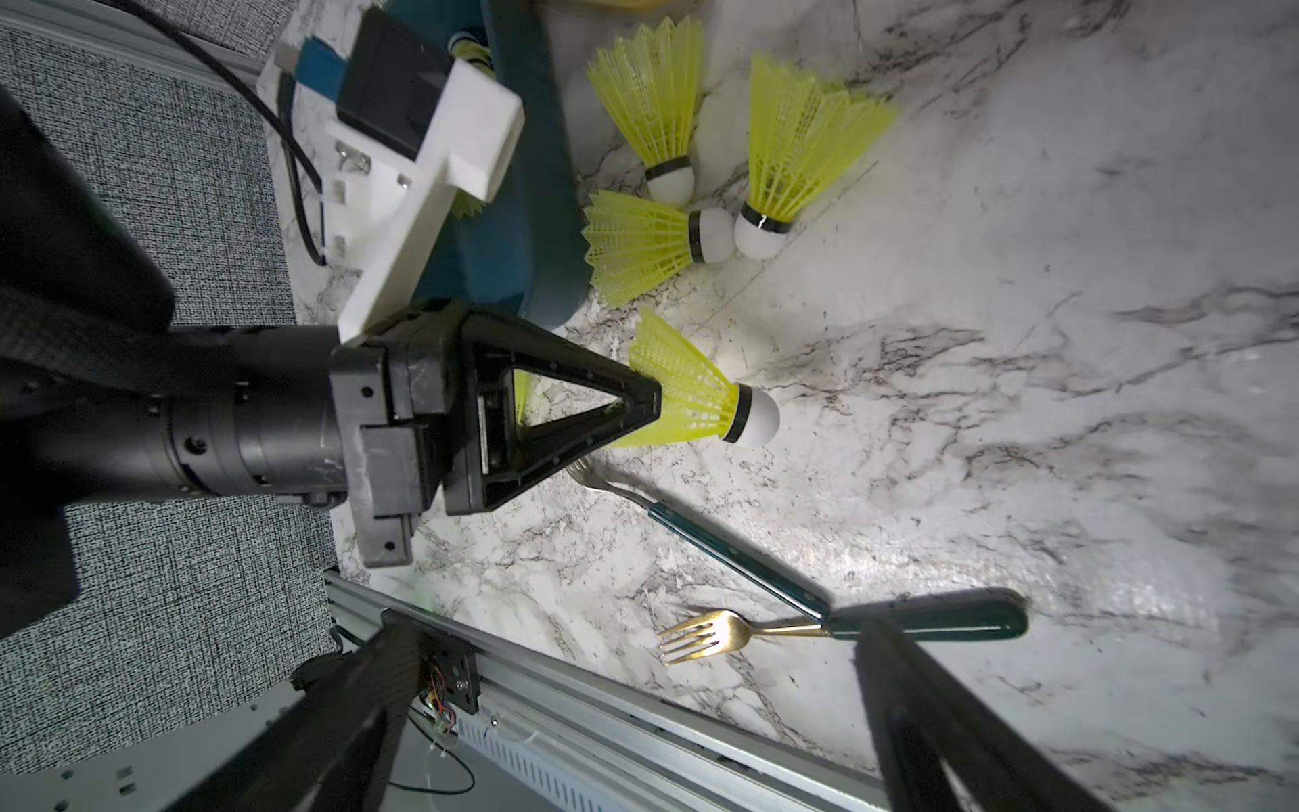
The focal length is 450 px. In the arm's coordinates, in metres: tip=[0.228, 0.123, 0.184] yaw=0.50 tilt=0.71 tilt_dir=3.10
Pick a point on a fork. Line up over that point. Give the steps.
Fork: at (728, 553)
Where the gripper would land: (838, 464)
Gap right in the image ≈ -0.057 m
Gap up in the image ≈ -0.059 m
Image right, in the arm's axes = (cos(yaw), sin(yaw)) = (cos(0.50), sin(0.50)) = (0.878, 0.479)
Image up, in the arm's axes = (-sin(yaw), cos(yaw)) = (-0.479, 0.878)
Move = gap right × image right + gap up × image up = -0.057 × (0.878, 0.479) + (-0.059) × (-0.479, 0.878) = (-0.022, -0.079) m
Target = tip + move = (0.228, 0.123) + (-0.022, -0.079) = (0.206, 0.044) m
Distance to move = √((-0.022)² + (-0.079)²) = 0.082 m
Lined up to begin with (within 0.02 m)? 0.082 ≥ 0.02, so no
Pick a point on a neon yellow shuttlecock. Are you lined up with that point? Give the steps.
Neon yellow shuttlecock: at (647, 241)
Where the gripper would land: (838, 464)
Gap right in the image ≈ -0.095 m
Gap up in the image ≈ 0.110 m
Image right, in the arm's axes = (cos(yaw), sin(yaw)) = (cos(0.50), sin(0.50)) = (0.878, 0.479)
Image up, in the arm's axes = (-sin(yaw), cos(yaw)) = (-0.479, 0.878)
Move = gap right × image right + gap up × image up = -0.095 × (0.878, 0.479) + 0.110 × (-0.479, 0.878) = (-0.136, 0.051) m
Target = tip + move = (0.228, 0.123) + (-0.136, 0.051) = (0.092, 0.174) m
Distance to move = √((-0.136)² + 0.051²) = 0.145 m
Lined up (within 0.02 m)? 0.145 ≥ 0.02, so no
